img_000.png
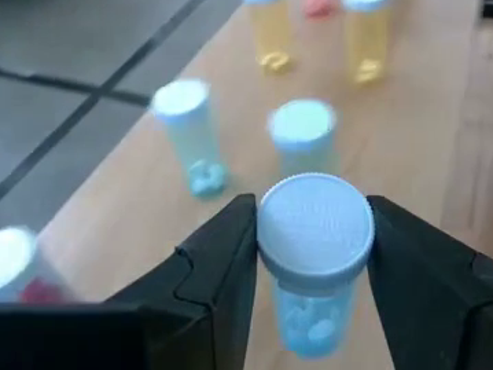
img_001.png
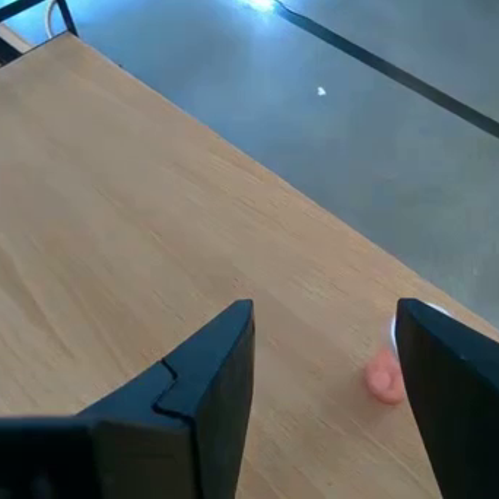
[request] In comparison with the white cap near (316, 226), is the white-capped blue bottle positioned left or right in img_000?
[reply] Left
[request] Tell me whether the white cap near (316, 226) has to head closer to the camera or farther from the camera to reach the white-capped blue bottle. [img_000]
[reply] Farther
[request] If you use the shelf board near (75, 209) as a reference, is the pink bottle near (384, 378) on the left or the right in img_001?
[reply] Right
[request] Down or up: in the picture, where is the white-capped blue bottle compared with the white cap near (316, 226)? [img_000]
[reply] Up
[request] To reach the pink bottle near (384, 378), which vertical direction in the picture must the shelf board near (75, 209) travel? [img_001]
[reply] Down
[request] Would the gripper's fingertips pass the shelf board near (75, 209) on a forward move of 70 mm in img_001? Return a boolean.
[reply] False
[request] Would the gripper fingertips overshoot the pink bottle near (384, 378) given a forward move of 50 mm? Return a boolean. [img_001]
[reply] False
